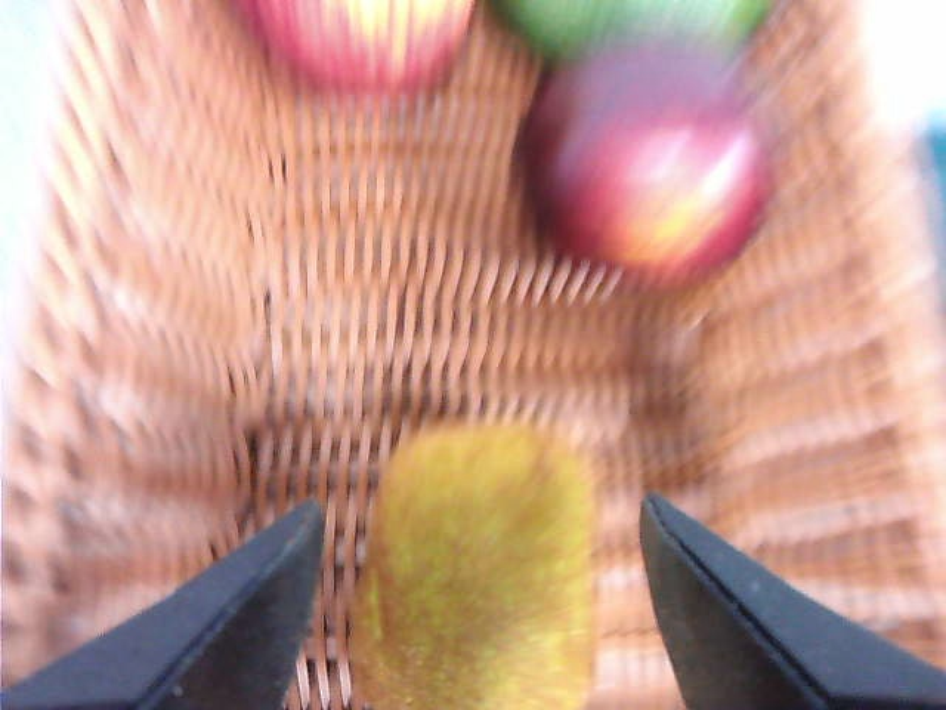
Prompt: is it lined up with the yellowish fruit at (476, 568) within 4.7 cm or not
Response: yes

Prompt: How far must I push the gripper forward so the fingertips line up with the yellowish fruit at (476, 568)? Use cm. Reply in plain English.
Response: Counting only the direction the gripper points, the yellowish fruit at (476, 568) is ahead of the jaw tips by 1.0 cm.

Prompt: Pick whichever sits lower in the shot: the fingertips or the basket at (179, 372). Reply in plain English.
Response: The fingertips are lower in the shot.

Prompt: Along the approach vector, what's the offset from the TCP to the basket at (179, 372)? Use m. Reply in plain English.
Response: The forward offset of the basket at (179, 372) from the gripper's fingertips along the approach axis is 0.046 m.

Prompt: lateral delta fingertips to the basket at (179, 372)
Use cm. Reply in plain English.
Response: The horizontal offset in the image from the tool tip to the basket at (179, 372) is 7.4 cm to the left.

